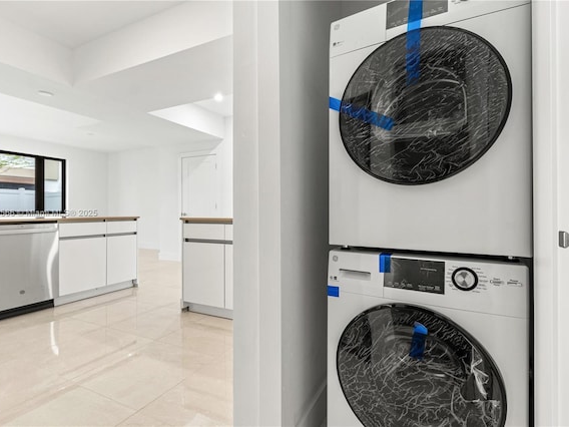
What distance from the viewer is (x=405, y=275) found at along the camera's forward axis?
993mm

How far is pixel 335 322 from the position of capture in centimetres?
110

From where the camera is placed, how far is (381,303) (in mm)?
1018

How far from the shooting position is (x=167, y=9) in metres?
2.66

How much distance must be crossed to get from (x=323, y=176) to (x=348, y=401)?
89 centimetres

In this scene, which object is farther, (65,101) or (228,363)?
(65,101)

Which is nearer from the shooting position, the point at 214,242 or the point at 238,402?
the point at 238,402

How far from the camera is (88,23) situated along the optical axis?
9.27ft

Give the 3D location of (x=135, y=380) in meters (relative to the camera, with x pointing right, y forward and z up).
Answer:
(-0.85, 1.82, -0.96)

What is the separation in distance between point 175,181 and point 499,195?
6.61 m

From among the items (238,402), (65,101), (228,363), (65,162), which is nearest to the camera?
(238,402)

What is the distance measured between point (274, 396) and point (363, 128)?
3.12 feet

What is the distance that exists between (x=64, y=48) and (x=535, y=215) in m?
4.07

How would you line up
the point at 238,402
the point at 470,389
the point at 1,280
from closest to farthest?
the point at 470,389, the point at 238,402, the point at 1,280

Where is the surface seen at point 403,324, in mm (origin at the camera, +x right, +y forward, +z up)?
(371, 978, -345)

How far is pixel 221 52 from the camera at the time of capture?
2685 millimetres

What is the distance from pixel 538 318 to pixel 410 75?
0.77 m

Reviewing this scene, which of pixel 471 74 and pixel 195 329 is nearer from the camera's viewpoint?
pixel 471 74

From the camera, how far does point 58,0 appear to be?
8.27 feet

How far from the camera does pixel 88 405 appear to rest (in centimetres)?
159

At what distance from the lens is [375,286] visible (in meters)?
1.03

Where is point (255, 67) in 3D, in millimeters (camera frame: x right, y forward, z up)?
(-96, 1071, 494)

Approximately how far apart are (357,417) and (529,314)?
631mm
